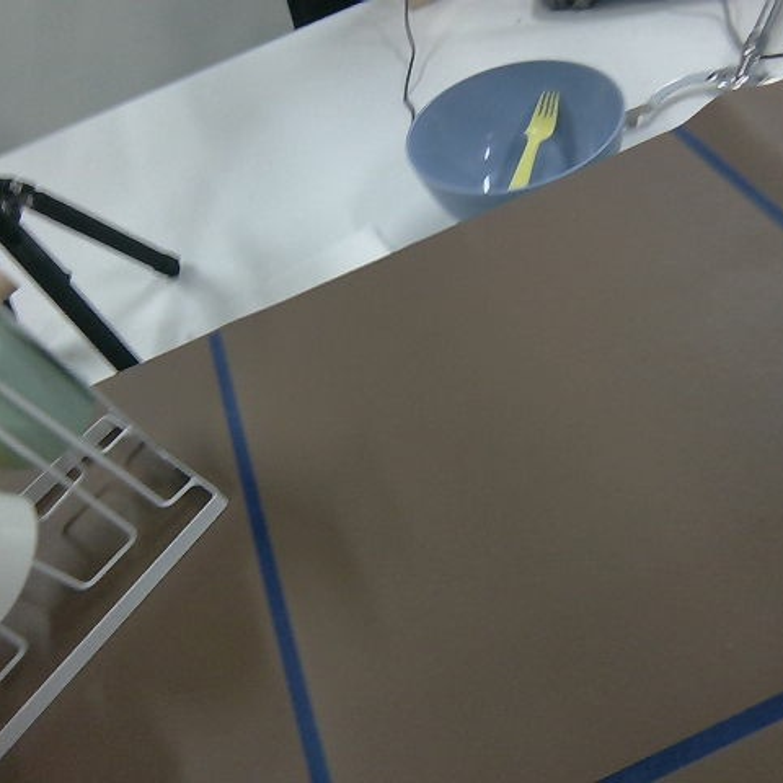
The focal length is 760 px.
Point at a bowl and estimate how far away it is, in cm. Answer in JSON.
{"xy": [465, 139], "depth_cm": 71.8}
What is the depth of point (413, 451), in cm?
46.9
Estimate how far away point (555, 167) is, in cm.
70.4
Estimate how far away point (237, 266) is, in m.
0.79
